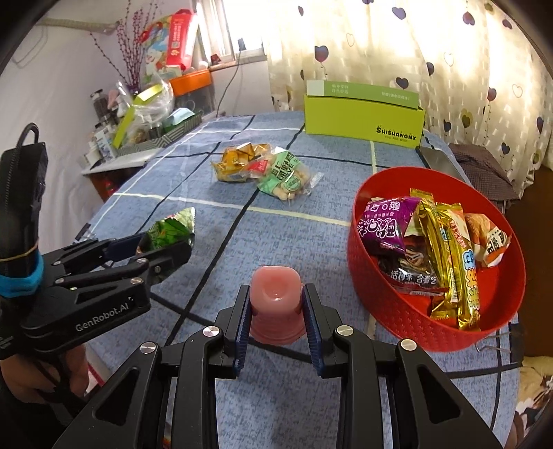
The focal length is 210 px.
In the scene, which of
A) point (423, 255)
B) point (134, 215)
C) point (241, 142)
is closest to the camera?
point (423, 255)

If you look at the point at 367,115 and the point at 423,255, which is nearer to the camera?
the point at 423,255

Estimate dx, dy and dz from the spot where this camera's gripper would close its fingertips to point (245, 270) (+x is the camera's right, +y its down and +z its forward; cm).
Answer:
(-3.2, 0.0, 8.4)

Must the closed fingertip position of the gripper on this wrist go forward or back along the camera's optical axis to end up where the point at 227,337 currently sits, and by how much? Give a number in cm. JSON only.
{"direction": "back", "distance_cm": 5.4}

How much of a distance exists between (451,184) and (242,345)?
0.977 feet

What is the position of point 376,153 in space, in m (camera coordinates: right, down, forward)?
(0.190, -0.154, 0.351)

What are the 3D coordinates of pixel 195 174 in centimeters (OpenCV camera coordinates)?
(-15.1, -11.2, 36.7)

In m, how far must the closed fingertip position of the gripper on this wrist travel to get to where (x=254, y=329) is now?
0.027

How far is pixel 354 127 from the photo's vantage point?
1.286ft

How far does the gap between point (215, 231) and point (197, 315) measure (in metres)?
0.111

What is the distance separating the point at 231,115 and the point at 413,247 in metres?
0.936

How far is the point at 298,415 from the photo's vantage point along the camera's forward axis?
0.113m

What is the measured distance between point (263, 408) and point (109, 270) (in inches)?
5.63

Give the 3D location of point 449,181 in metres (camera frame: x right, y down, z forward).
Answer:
(0.228, -0.070, 0.204)

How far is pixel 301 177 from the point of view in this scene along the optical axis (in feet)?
0.887

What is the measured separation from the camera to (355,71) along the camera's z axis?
1.671 feet

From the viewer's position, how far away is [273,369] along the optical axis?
14.2 cm

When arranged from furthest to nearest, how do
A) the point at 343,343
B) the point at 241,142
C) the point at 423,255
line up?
the point at 241,142, the point at 423,255, the point at 343,343

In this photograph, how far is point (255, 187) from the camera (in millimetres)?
312

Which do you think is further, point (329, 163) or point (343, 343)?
point (329, 163)

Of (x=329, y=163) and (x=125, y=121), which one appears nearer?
(x=329, y=163)

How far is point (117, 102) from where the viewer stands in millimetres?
692

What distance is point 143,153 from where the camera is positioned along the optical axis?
0.582 metres

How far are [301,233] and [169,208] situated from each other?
0.697ft

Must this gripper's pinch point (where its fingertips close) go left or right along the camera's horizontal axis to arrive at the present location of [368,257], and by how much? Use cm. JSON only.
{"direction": "right", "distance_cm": 6.4}

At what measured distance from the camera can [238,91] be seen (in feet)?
2.453

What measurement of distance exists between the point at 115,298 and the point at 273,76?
81.9cm
